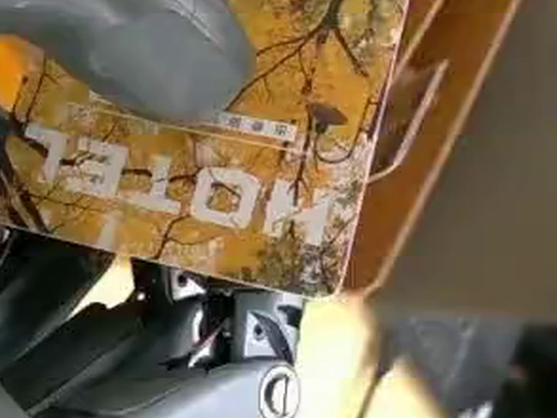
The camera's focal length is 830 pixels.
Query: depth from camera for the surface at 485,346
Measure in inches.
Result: 28.5in or so.
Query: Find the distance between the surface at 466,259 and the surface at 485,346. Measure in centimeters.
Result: I get 22.4cm.
